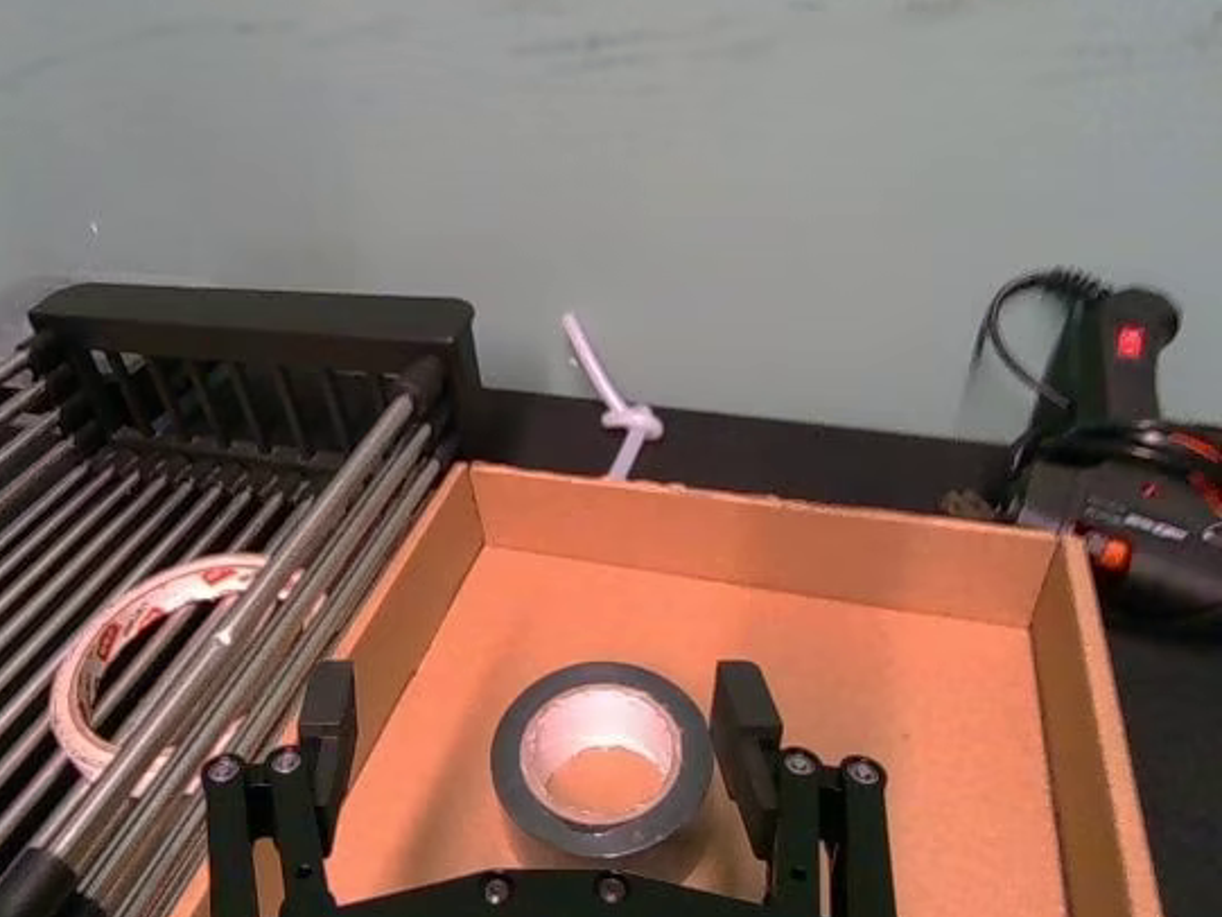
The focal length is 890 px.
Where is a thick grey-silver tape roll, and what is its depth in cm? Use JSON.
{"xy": [601, 708], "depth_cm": 25.8}
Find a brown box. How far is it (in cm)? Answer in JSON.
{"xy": [934, 647], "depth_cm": 27.8}
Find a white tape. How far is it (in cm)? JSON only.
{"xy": [215, 577], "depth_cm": 32.5}
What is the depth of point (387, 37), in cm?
37.2
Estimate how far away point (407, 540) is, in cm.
29.8
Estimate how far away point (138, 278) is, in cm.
51.8
